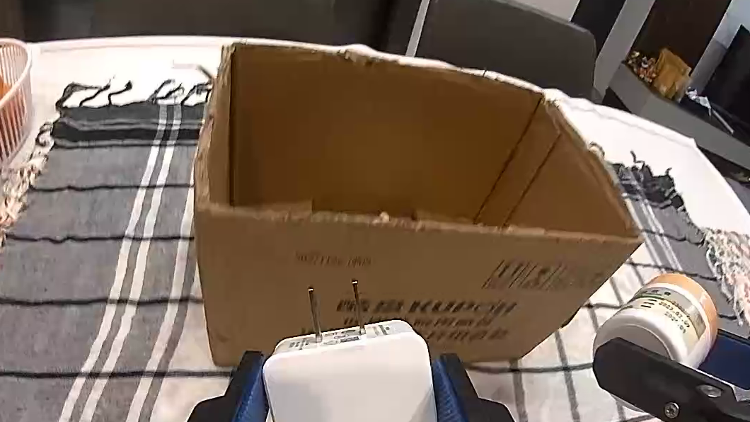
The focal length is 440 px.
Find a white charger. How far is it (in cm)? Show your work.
Position in the image: (349, 394)
Opposite edges: (271, 412), (432, 387)
Size in pixels = √((432 - 271)² + (412 - 387)²) = 163 px
Real size ≈ 4.3 cm
Depth = focal length · real size / size in pixels = 440 · 4.3 / 163 = 11.6 cm
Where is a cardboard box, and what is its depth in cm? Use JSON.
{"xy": [451, 190], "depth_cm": 36.1}
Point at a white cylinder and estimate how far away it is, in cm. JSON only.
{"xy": [671, 314], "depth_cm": 11.5}
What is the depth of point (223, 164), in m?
0.262
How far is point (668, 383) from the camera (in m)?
0.099
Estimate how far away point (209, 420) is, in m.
0.088
